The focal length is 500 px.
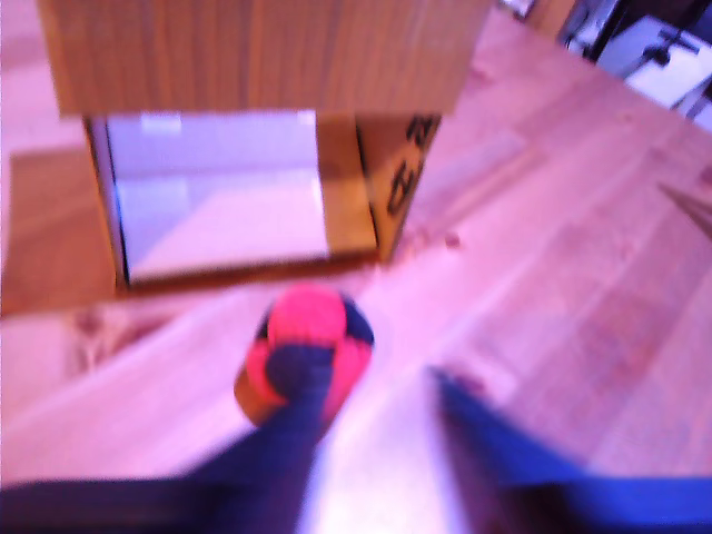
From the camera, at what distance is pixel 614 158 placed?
429 mm

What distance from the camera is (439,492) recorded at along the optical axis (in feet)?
0.726

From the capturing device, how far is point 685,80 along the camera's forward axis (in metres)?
1.397

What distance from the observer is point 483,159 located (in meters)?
0.391

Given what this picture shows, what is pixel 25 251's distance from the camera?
257 millimetres

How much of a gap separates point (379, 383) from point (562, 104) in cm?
35.7

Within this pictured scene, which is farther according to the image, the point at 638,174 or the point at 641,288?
the point at 638,174

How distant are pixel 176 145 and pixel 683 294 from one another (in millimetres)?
332

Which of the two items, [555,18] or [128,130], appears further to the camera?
[555,18]

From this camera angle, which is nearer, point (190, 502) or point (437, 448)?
point (190, 502)

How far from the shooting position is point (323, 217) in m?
0.287

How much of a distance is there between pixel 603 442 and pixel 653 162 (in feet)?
0.950

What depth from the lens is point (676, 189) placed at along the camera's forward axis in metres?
0.417

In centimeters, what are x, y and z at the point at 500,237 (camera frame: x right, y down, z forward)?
(9.4, -2.3, 33.7)

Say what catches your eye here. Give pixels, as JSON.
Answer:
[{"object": "footbag", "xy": [306, 356]}]

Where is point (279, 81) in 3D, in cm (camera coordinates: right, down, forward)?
(-3.0, -7.2, 19.0)

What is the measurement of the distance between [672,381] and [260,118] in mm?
278

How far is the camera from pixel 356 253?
295mm
